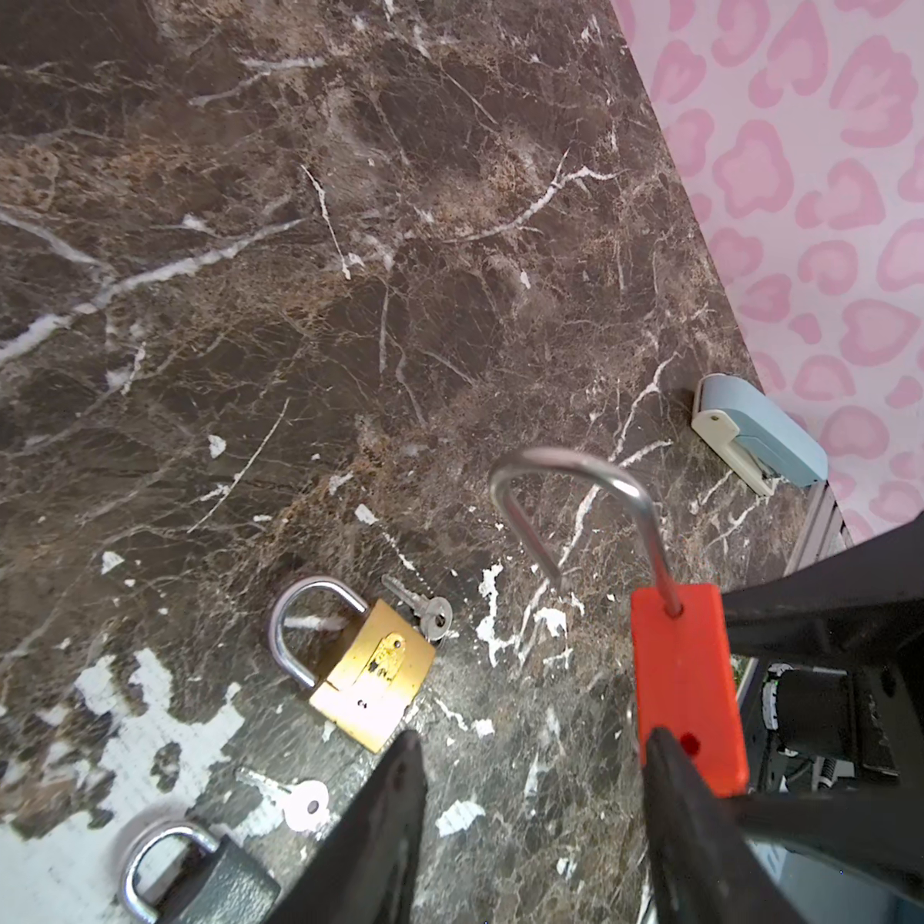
To get the blue-and-white stapler out of the picture by the longest sideways route, do I slide it right or left?

Left

Suppose you list the objects from nearest to farthest relative to the camera. Is the blue-and-white stapler listed later than the brass padlock at <371, 671>?

Yes

In OpenGL-style texture coordinates with v = 0 at the bottom of the image, which has the smaller v, the grey padlock at <202, 879> or the brass padlock at <371, 671>?

The grey padlock

In OpenGL-style texture coordinates with v = 0 at the bottom of the image, which has the greater v, the small key at <425, 614> or the grey padlock at <202, 879>?

The small key

A crop window is centered on the brass padlock at <371, 671>. To re-center it on the blue-and-white stapler, which way should it slide, right or left?

Right

Would moving the red padlock at <687, 679> rightward in the camera view bring it horizontally closer to the grey padlock at <202, 879>?

No

